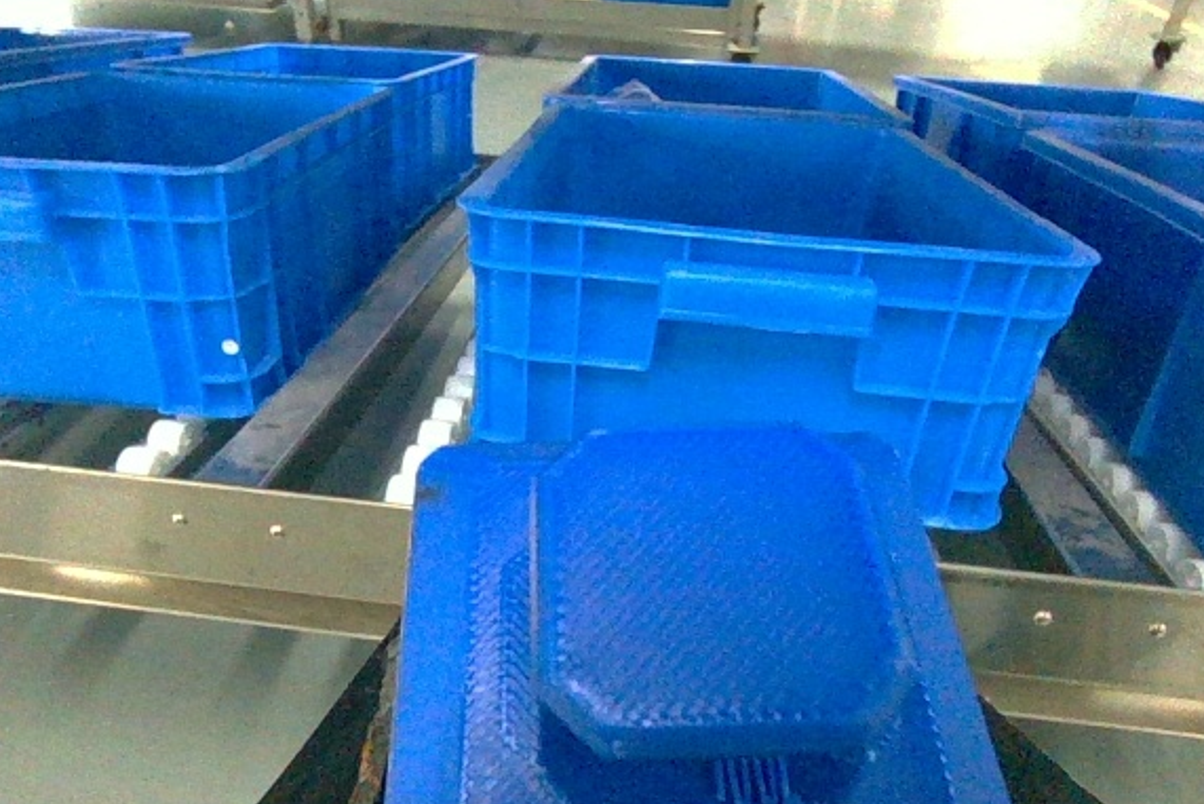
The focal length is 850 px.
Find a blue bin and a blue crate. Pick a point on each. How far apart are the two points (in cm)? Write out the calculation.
Blue bin: pixel (602, 775), depth ≈ 6.1 cm
Blue crate: pixel (686, 269), depth ≈ 41.5 cm
Difference in the image plane ≈ 12.1 cm
Depth difference = 41.5 - 6.1 = 35.4 cm
Straight-line distance = sqrt(difference in the image plane^2 + depth difference^2) = sqrt(12.1^2 + 35.4^2) = 37.4 cm
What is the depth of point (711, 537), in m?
0.068
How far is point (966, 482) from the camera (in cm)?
47.1
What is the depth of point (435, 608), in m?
0.068
